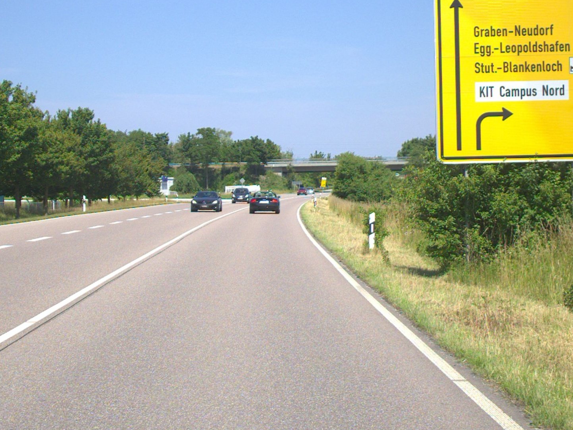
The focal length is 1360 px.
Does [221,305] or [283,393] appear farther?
[221,305]

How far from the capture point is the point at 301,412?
30.5 ft

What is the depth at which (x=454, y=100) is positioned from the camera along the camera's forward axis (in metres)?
22.8

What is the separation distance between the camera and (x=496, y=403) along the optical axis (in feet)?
32.1

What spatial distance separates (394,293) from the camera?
19177 millimetres

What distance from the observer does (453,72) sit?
2281 centimetres

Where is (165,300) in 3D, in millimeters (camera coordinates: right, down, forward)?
(-1595, 1123, 17959)

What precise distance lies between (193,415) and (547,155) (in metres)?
14.8

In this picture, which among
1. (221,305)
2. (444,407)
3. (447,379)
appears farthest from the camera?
(221,305)

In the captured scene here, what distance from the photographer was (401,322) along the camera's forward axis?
1547 cm

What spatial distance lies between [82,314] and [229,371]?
16.6 feet

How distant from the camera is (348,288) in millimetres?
20561

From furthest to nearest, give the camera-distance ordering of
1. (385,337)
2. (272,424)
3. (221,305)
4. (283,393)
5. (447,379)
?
(221,305), (385,337), (447,379), (283,393), (272,424)

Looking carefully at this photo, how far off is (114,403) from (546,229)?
11315mm

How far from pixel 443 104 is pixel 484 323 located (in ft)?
28.8

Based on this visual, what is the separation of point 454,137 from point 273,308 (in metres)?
6.86

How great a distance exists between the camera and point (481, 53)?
22787mm

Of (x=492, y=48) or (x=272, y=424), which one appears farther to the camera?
(x=492, y=48)

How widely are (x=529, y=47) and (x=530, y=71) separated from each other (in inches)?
15.4

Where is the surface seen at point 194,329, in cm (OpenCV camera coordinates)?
(-98, 121, 1443)

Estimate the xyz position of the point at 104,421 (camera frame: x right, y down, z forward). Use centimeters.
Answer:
(-118, 133, 881)

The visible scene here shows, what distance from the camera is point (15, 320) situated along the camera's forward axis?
15.1 m

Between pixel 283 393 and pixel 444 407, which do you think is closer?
pixel 444 407
